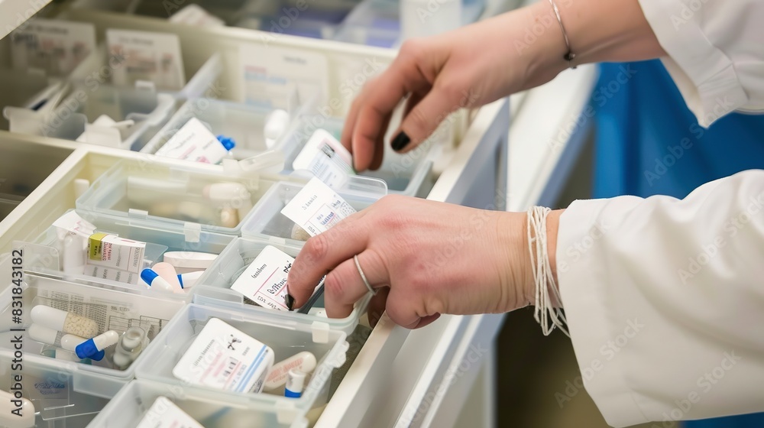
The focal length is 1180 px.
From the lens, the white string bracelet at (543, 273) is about 72.4 centimeters away.
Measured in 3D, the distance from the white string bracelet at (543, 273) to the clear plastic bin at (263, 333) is 17.7 centimeters.
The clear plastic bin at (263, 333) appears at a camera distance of 73.4 centimeters.
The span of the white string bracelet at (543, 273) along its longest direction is 7.8 centimeters.
